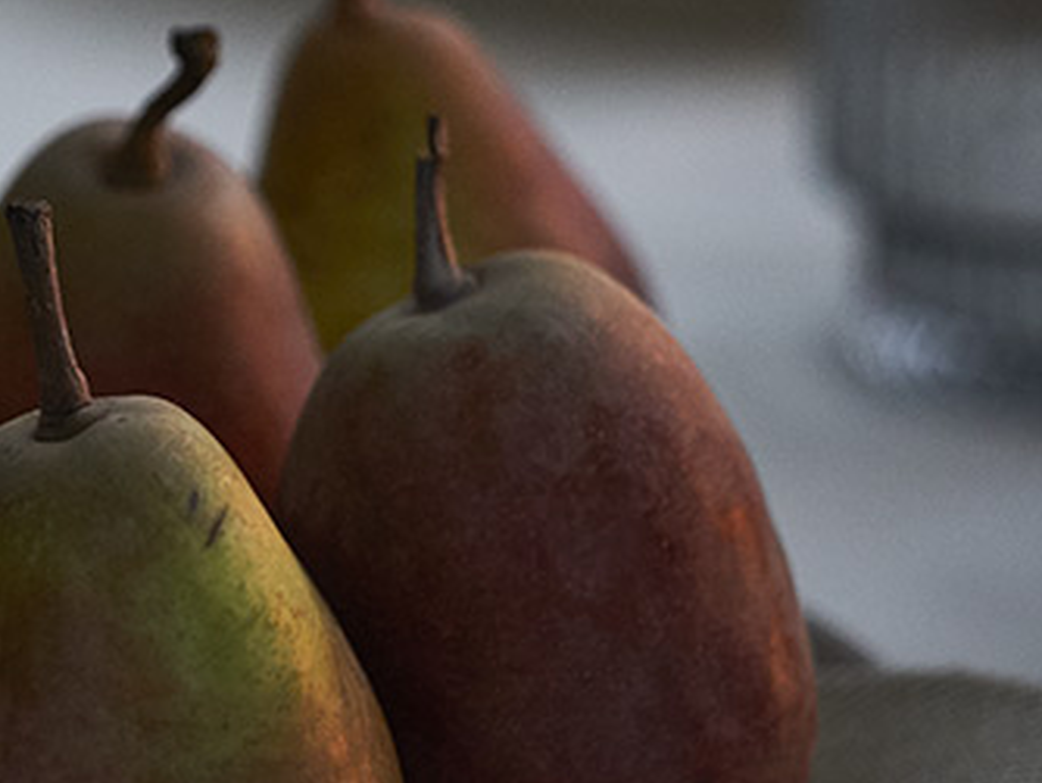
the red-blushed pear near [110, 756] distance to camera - 30 inches
